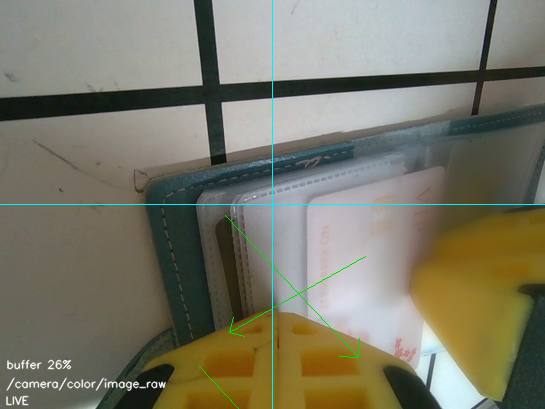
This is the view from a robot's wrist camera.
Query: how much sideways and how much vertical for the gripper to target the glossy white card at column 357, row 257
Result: Right 2.4cm, up 1.4cm
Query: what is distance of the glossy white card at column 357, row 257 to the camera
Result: 10.0cm
